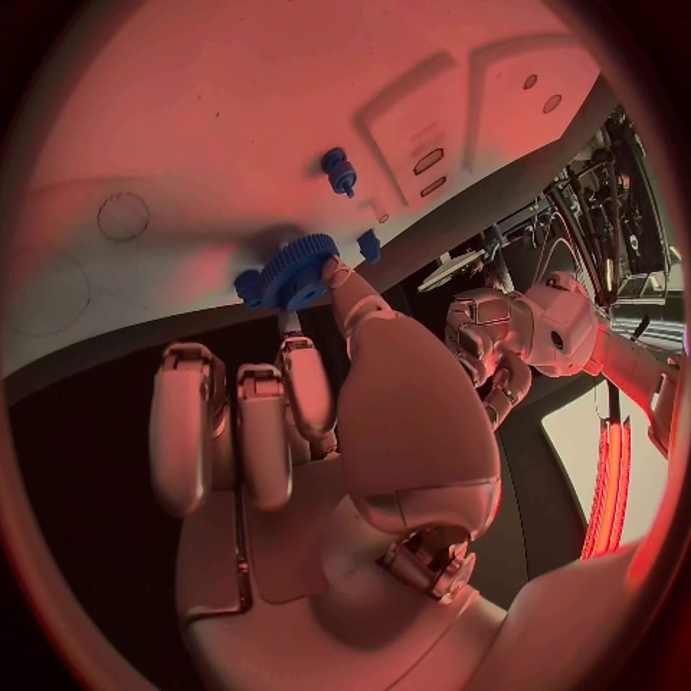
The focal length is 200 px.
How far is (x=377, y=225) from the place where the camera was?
0.176m

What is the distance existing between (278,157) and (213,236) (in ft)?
0.164

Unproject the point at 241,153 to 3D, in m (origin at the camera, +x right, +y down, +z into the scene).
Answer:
(-0.039, -0.061, 0.056)

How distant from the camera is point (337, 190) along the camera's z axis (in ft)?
0.285

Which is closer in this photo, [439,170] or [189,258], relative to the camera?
[189,258]

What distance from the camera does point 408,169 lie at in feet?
0.335

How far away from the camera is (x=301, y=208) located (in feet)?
0.353

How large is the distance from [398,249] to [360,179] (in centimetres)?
20.6

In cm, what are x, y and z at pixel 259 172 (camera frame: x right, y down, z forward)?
(-3.6, -6.3, 7.0)

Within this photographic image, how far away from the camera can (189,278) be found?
102 millimetres

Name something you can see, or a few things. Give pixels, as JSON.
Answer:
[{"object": "gear", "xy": [294, 269]}]

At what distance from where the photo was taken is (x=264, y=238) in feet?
0.379

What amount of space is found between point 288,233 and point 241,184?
5.6cm

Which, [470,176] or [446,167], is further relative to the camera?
[470,176]

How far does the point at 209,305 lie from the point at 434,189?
0.212m

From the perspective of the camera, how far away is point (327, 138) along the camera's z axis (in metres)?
0.070

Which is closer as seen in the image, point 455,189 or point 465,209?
point 455,189

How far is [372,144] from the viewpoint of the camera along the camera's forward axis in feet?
0.270
